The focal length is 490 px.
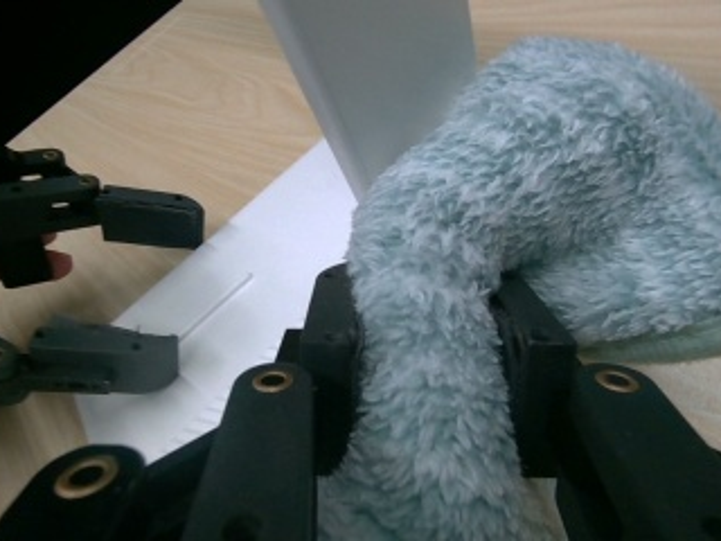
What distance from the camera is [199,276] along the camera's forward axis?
8.59 inches

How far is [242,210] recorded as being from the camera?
0.772 feet

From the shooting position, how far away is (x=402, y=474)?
0.225 feet

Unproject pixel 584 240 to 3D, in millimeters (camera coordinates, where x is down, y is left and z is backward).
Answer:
(-6, -43, -93)

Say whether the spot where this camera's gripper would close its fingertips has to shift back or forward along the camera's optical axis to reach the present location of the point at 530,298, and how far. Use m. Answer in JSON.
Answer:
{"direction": "back", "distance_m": 0.030}

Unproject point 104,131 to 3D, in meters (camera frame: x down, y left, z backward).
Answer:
(-0.098, 0.181, -0.349)

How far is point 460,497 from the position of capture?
6.6 cm

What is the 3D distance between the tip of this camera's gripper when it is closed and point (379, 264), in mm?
32

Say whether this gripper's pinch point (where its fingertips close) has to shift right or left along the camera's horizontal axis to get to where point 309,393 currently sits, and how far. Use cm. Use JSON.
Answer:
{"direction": "left", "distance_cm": 1.8}

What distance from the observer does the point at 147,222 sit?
8.02 inches

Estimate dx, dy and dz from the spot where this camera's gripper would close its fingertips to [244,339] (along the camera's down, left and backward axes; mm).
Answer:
(19, 55, -73)

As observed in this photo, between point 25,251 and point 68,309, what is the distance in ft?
0.180

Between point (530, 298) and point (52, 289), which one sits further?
point (52, 289)

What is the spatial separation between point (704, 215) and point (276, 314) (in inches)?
5.46

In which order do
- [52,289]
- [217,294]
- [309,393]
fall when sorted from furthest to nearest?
[52,289]
[217,294]
[309,393]

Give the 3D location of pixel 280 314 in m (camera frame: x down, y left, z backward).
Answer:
(0.016, 0.030, -0.185)

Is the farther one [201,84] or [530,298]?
[201,84]

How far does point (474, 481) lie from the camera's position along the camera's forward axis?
0.221ft

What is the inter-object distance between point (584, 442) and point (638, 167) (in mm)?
52

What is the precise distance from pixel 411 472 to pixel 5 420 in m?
0.221

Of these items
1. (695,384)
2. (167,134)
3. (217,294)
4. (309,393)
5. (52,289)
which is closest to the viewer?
(309,393)

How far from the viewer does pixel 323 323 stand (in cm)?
7.6

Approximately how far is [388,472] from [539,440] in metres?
0.023

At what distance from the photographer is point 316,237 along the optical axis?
201 millimetres

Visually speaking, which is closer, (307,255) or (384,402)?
(384,402)

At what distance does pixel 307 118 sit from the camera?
0.261 meters

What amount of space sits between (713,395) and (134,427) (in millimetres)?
187
